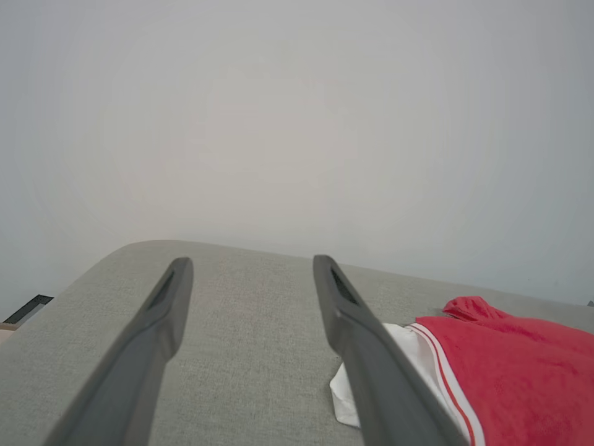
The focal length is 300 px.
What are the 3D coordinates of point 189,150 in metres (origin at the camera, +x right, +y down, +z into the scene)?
(-0.205, -0.139, 0.557)

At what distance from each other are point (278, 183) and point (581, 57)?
1.802 ft

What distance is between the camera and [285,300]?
0.374 metres

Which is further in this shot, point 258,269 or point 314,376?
point 258,269

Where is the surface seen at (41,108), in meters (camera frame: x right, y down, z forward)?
(-0.481, -0.217, 0.504)

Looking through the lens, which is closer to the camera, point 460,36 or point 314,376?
point 314,376

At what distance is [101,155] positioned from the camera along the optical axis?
0.553 m

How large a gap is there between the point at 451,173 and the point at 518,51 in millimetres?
217

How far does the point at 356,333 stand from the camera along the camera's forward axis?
7.2 centimetres

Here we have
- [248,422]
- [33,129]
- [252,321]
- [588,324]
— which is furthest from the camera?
[33,129]

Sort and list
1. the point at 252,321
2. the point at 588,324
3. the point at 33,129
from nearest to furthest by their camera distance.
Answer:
the point at 252,321, the point at 588,324, the point at 33,129

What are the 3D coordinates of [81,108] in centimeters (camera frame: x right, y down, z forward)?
(-39.9, -21.5, 51.1)

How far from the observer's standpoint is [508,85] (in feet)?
1.773

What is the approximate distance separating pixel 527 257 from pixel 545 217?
93mm

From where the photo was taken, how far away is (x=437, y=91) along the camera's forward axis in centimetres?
53.8

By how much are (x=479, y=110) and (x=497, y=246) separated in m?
0.285

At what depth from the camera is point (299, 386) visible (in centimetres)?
27.2

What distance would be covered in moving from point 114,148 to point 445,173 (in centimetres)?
63.2

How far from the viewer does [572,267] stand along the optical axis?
703 mm

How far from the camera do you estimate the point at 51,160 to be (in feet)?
1.808

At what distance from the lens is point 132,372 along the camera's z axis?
0.060 metres

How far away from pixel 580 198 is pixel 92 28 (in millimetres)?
948

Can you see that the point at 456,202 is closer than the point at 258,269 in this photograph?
No
